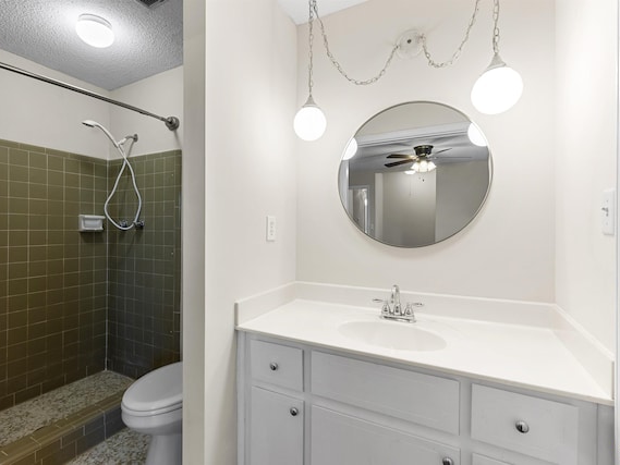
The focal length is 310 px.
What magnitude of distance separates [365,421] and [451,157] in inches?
48.0

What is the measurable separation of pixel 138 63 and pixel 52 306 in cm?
186

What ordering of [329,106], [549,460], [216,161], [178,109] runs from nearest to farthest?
[549,460] → [216,161] → [329,106] → [178,109]

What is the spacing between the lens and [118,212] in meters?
2.38

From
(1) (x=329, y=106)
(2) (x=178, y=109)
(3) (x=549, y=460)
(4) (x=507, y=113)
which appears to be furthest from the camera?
(2) (x=178, y=109)

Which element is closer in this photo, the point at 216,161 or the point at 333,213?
the point at 216,161

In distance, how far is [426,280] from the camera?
156 centimetres

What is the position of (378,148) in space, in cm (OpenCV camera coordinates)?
(36, -44, 163)

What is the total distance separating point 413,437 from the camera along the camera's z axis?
104 centimetres

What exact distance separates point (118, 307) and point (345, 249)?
1967 mm

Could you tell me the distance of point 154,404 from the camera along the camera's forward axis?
1409 mm

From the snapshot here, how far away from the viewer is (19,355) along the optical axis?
196cm

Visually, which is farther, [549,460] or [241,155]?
[241,155]

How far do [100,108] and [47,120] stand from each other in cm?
40

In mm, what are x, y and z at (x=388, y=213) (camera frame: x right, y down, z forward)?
(405, -97, 1619)

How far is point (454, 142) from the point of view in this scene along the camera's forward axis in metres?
1.50

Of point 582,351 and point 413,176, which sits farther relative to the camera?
point 413,176

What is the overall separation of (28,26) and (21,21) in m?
0.05

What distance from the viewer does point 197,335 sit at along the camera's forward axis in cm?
116

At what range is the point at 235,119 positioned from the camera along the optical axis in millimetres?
1312

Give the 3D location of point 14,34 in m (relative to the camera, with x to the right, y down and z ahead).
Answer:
(-1.76, -1.18, 1.73)

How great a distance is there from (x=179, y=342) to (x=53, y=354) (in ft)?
3.11

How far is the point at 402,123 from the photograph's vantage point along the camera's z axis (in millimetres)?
1597
